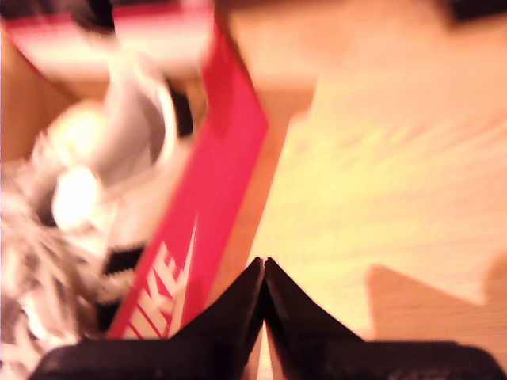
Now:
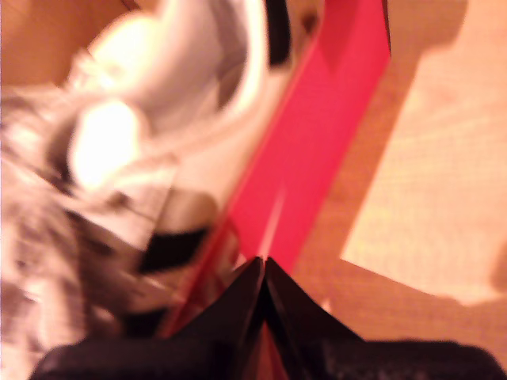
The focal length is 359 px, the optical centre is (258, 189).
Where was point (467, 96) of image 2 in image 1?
[319, 143]
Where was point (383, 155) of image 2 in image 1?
[272, 186]
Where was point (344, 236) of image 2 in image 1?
[251, 243]
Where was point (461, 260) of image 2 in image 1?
[322, 245]
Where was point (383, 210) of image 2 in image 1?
[274, 222]
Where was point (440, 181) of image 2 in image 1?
[307, 198]
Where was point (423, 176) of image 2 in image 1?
[297, 197]
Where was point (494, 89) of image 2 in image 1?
[334, 136]
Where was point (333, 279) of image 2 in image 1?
hidden
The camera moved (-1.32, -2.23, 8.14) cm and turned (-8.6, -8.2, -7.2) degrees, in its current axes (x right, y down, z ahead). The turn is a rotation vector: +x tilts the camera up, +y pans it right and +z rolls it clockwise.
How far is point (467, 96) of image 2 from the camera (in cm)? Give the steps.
Same point in image 1: (319, 143)
Lens distortion: small
Without the rotation = (319, 143) rotated by (8.6, 8.2, 7.2) degrees = (386, 96)
Shift in x = 386 − 467 = -81 px
Pixels from centre = 386 − 258 = 128 px
Depth = (focal length × move right − pixels from centre × move ahead) ÷ shift = (359 × (-1.32) − 128 × 8.14) ÷ (-81) = (-473.88 − 1041.92) ÷ (-81) = -1515.8 ÷ (-81) = 18.7 cm
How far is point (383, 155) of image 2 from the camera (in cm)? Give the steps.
Same point in image 1: (272, 186)
Lens distortion: small
Without the rotation = (272, 186) rotated by (8.6, 8.2, 7.2) degrees = (328, 136)
Shift in x = 328 − 383 = -55 px
Pixels from centre = 328 − 258 = 70 px
Depth = (focal length × move right − pixels from centre × move ahead) ÷ shift = (359 × (-1.32) − 70 × 8.14) ÷ (-55) = (-473.88 − 569.8) ÷ (-55) = -1043.68 ÷ (-55) = 19.0 cm
